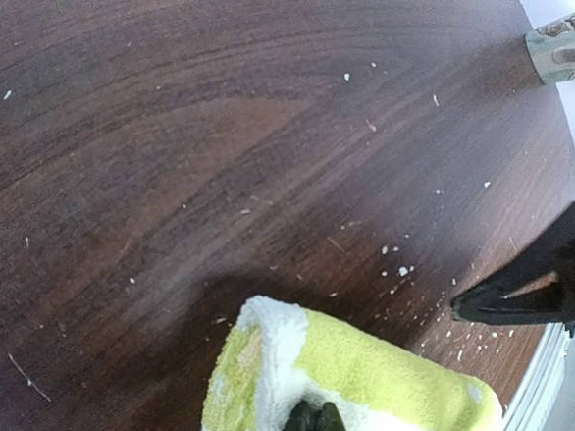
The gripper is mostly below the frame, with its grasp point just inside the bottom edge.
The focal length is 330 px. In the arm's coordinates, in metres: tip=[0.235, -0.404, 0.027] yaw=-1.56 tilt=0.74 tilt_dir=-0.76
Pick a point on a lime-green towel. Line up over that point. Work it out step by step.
Lime-green towel: pixel (414, 414)
Going straight down, the gripper lands at: (281, 395)
Gap right in the image: about 0.030 m
Gap up in the image: about -0.002 m
Image right, in the arm's axes = (cos(yaw), sin(yaw)) = (cos(-1.56), sin(-1.56)) = (0.011, -1.000)
Image up, in the arm's axes = (-sin(yaw), cos(yaw)) = (1.000, 0.011)
Move = gap right * image right + gap up * image up = 0.030 * (0.011, -1.000) + (-0.002) * (1.000, 0.011) = (-0.002, -0.030) m
Goal = tip + move = (0.235, -0.404) + (-0.002, -0.030) = (0.233, -0.434) m
Length of the move = sqrt((-0.002)^2 + (-0.030)^2) = 0.030 m
Lined up already (within 0.02 m)? 0.030 >= 0.02, so no
